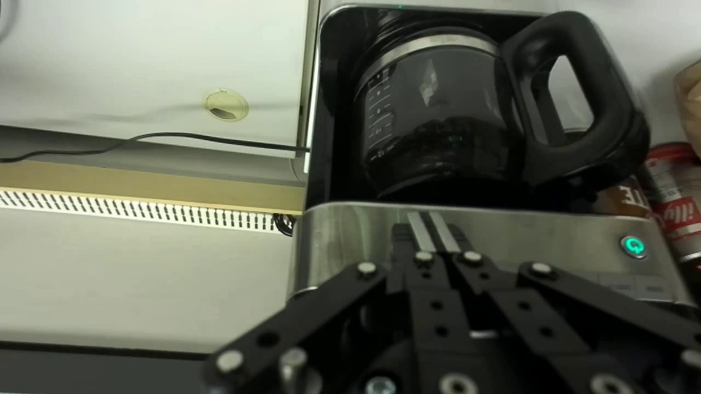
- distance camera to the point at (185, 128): 68.3 cm.
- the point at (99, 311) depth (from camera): 57.9 cm.
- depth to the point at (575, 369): 7.6 cm.
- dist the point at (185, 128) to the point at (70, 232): 24.3 cm.
